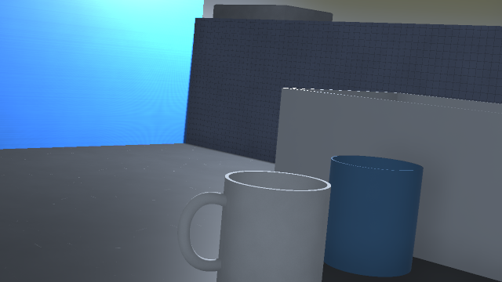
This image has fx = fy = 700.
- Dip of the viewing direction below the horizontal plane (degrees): 7 degrees
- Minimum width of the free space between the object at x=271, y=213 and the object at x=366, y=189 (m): 0.061 m
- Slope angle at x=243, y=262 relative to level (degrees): 90 degrees
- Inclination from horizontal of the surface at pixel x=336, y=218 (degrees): 90 degrees
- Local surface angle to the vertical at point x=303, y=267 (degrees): 0 degrees
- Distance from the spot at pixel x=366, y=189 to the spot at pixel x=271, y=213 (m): 0.144 m
